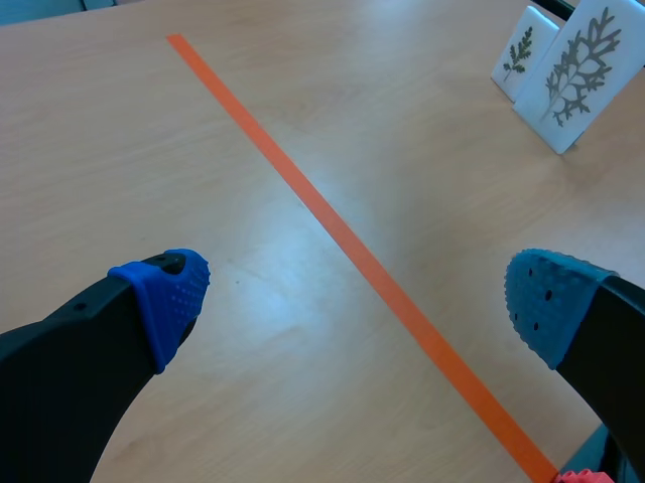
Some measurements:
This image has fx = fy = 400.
Is the smaller card at pixel x=522, y=53 or the wooden table at pixel x=152, y=150 the nearer one? The wooden table.
is pixel x=95, y=133 more distant from the lens than pixel x=531, y=17
Answer yes or no. No.
Distance from pixel x=95, y=133 to the larger card at pixel x=576, y=75? Approximately 474mm.
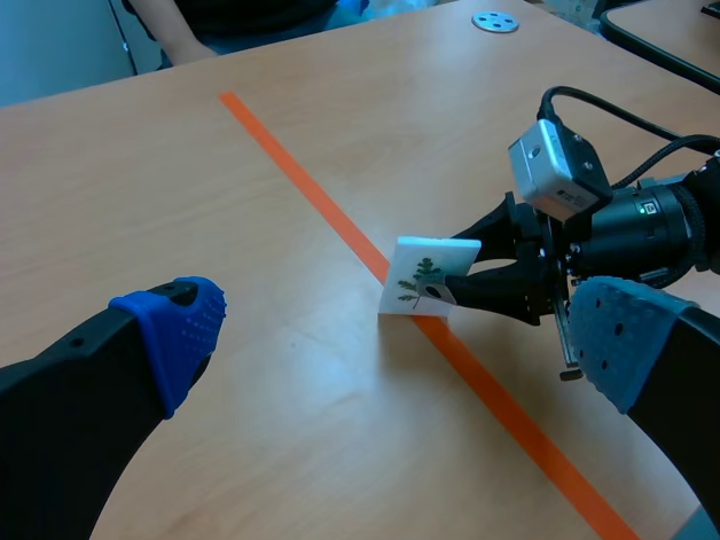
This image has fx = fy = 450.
Is pixel x=320, y=273 or the leaf card at pixel x=421, y=273 the nearer one? The leaf card at pixel x=421, y=273.
is pixel x=660, y=349 more distant from the lens than pixel x=505, y=62
Answer yes or no. No.
Distance from pixel x=320, y=273 to the leaf card at pixel x=421, y=273? Approximately 98mm.
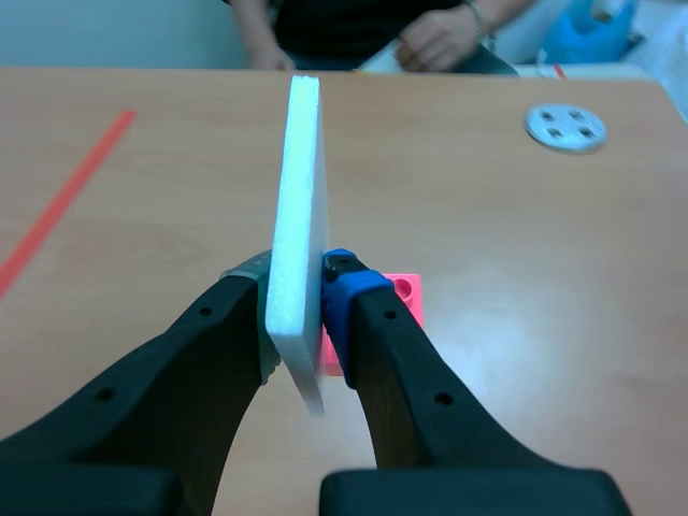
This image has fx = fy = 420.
Is pixel x=346, y=255 or pixel x=626, y=230 the nearer one? Pixel x=346, y=255.
is pixel x=327, y=319 more distant from the lens than the upright white card at pixel x=304, y=194
Answer yes or no. Yes.
Distance from the upright white card at pixel x=304, y=194 to pixel x=346, y=255? Approximately 34mm.
